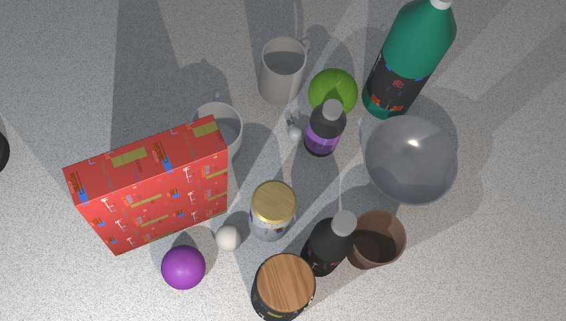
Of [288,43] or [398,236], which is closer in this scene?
[398,236]

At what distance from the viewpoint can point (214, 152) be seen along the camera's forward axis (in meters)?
0.74

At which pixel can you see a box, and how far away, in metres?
(153,185), 0.743 metres

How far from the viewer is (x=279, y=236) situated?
3.171ft

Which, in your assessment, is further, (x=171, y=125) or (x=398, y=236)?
(x=171, y=125)

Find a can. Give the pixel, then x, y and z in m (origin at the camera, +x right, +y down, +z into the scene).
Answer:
(271, 210), at (-0.016, 0.070, 0.884)

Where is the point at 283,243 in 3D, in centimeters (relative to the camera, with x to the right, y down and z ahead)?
(0.1, 13.1, 99.4)

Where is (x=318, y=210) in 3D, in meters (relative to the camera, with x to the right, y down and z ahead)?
(0.058, 0.082, 1.017)

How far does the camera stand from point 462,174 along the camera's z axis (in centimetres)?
106.2

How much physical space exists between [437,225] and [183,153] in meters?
0.49

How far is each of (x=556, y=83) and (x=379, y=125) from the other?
1.218ft

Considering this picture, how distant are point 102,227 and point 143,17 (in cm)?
45.9

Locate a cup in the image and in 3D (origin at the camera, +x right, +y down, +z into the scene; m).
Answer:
(377, 240), at (0.151, 0.127, 0.996)

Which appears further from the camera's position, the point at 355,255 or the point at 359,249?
the point at 359,249

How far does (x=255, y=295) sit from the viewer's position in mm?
859

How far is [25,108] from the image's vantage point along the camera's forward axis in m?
1.03

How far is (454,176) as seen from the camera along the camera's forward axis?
100.2 cm

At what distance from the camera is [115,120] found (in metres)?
1.04

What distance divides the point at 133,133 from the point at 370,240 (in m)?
0.43

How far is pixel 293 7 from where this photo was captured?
45.10 inches

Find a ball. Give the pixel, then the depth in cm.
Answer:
(228,237), 94.6 cm
